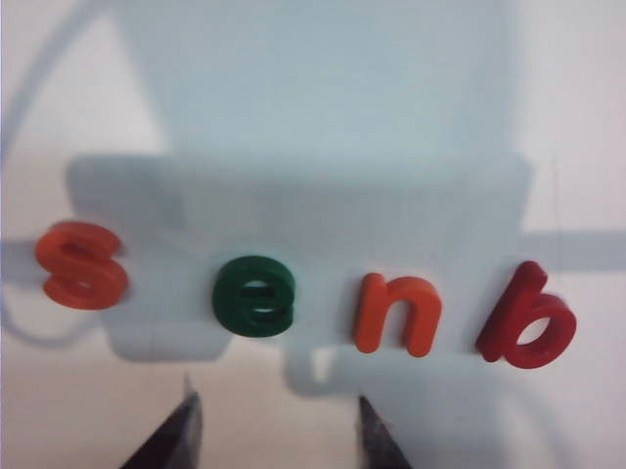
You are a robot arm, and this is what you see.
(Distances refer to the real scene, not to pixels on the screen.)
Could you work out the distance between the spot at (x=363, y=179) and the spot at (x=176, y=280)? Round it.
Around 6 centimeters, point to point.

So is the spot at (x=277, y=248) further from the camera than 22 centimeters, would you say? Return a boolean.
False

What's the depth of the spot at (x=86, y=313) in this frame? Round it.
I'd say 13 centimeters.

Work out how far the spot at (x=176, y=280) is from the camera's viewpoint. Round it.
Maybe 12 centimeters.

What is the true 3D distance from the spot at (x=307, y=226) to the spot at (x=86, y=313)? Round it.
Roughly 7 centimeters in a straight line.

